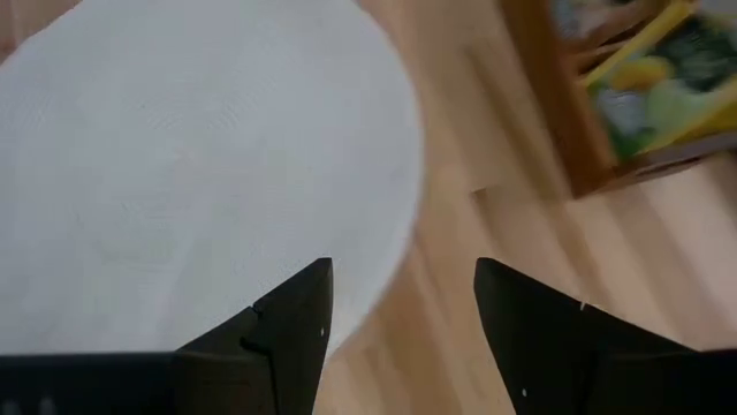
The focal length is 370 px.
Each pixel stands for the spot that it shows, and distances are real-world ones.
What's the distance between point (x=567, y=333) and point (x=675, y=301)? 0.240 metres
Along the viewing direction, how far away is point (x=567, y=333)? 0.064 metres
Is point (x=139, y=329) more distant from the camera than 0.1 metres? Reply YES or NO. YES
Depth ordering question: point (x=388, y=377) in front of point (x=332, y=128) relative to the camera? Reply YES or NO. YES
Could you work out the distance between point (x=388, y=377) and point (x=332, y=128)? 0.179 metres
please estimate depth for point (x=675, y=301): 0.238 metres
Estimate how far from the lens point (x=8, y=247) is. 0.274 metres
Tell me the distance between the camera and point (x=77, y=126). 0.295 metres
